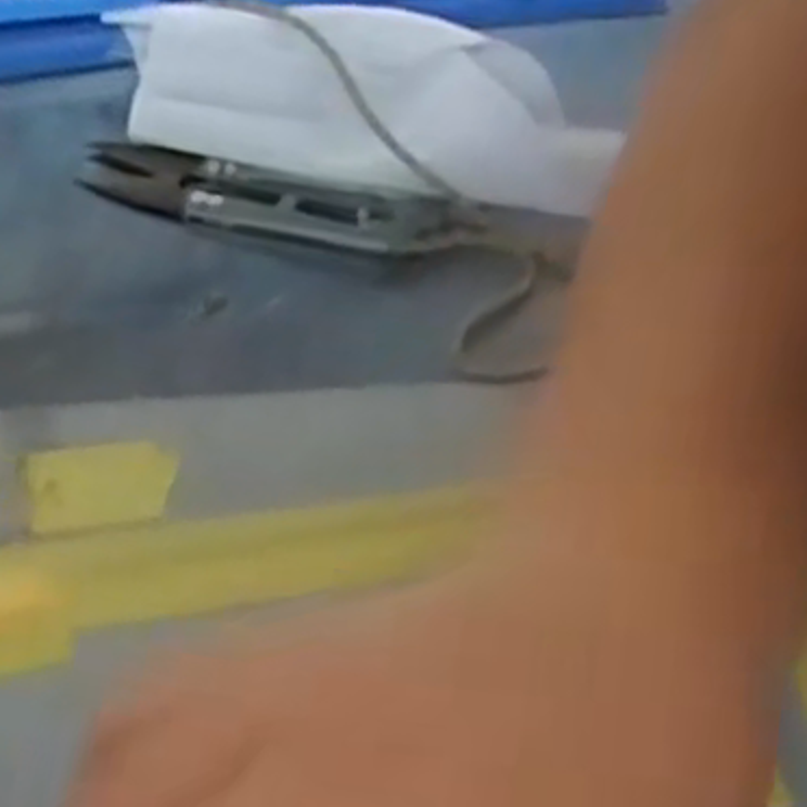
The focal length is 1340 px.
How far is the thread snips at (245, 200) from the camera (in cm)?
39.9
